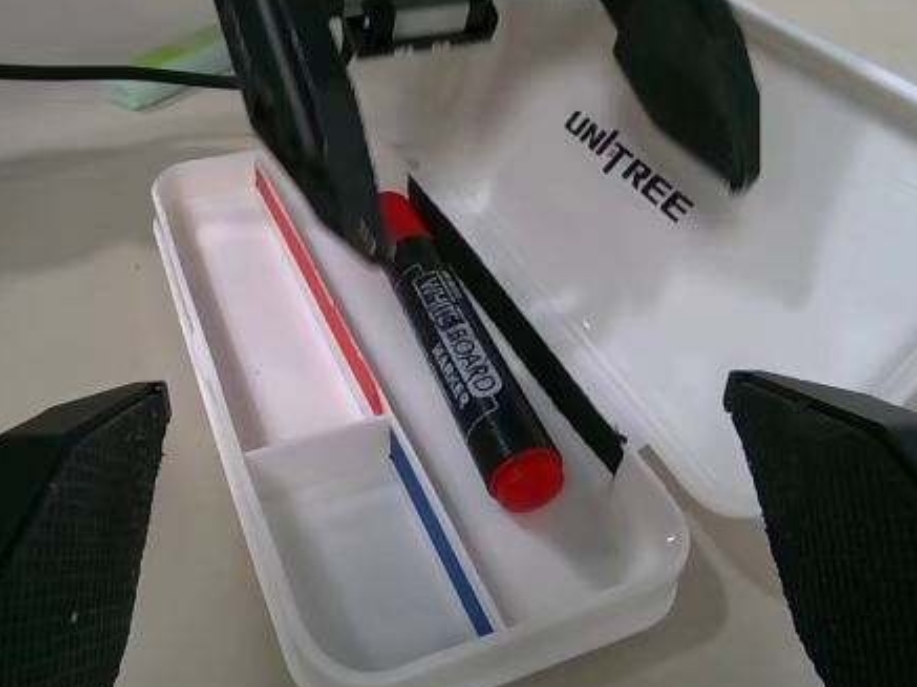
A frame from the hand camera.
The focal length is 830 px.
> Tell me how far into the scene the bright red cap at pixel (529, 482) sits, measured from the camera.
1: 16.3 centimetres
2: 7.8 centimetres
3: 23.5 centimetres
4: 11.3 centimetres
1
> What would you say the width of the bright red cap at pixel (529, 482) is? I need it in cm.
1.5 centimetres
